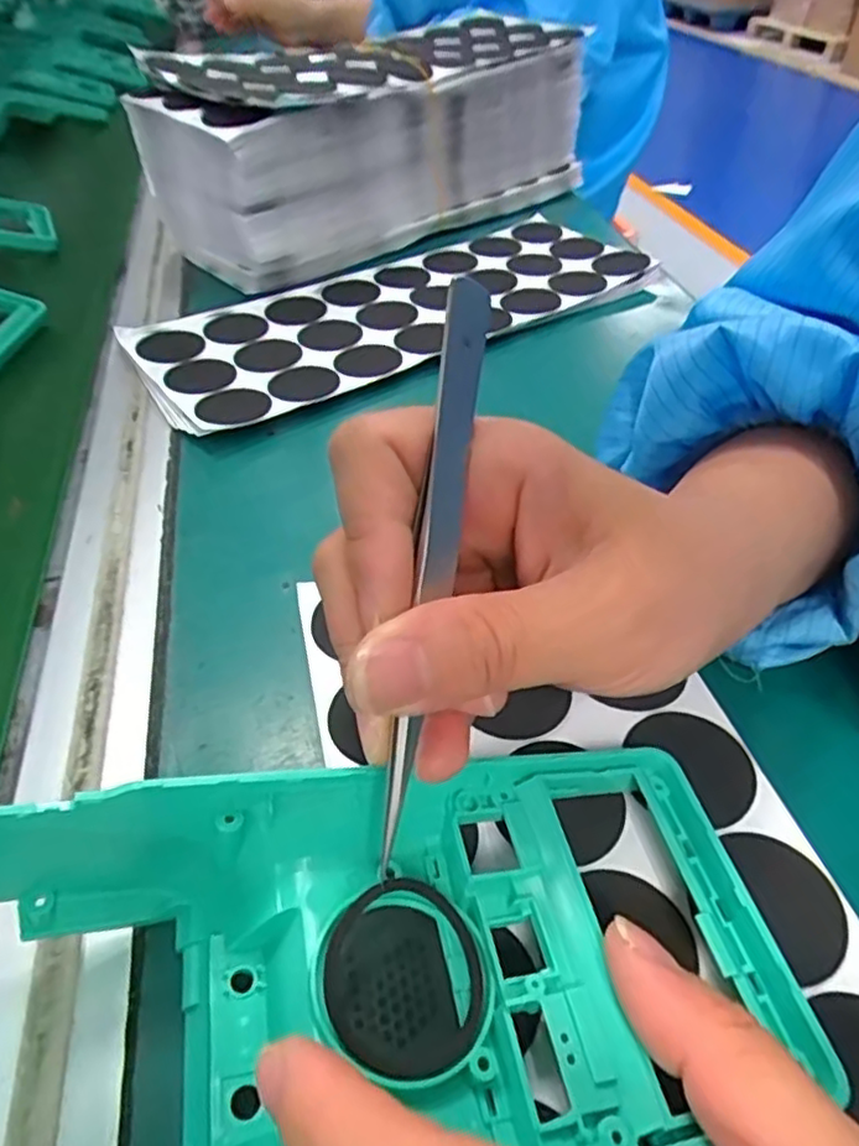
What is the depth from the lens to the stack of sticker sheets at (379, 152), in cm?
49.2
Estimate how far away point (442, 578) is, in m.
0.143
